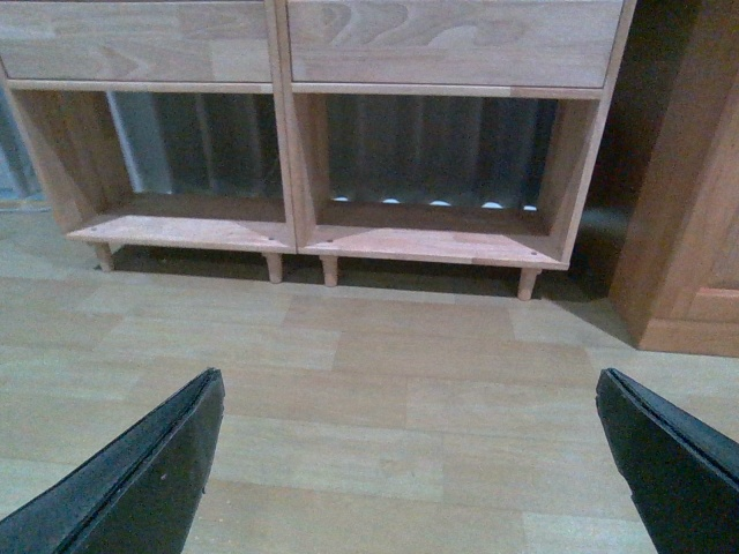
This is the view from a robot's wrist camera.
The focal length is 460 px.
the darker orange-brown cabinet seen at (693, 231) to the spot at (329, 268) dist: 73.3 cm.
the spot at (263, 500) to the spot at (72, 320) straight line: 65.6 cm.
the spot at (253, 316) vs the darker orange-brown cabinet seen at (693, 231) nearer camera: The darker orange-brown cabinet seen at (693, 231).
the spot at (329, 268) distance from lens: 111.0 cm.
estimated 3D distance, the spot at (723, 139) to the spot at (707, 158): 3.5 cm.
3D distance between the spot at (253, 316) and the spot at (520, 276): 65.7 cm.
